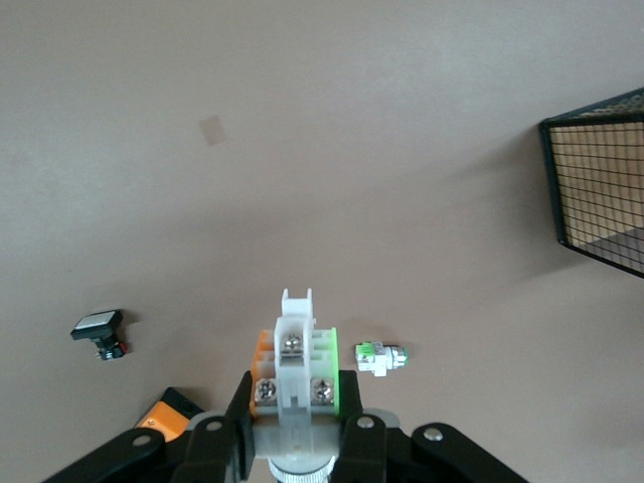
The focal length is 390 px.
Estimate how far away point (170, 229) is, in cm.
47.1
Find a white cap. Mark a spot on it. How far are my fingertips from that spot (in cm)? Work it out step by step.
Where the fingertips would meet: pixel (300, 393), depth ≈ 16.4 cm
White cap: pixel (98, 331), depth ≈ 46.9 cm
Ahead = object depth - fingertip depth = 46.9 - 16.4 = 30.5 cm
Right of the fingertips ≈ -26.5 cm
Down from the fingertips ≈ 4.2 cm
Distance = √(ahead² + right² + down²) = √(30.5² + (-26.5)² + 4.2²) = 40.6 cm
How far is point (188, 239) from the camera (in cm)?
47.4
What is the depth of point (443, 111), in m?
0.44
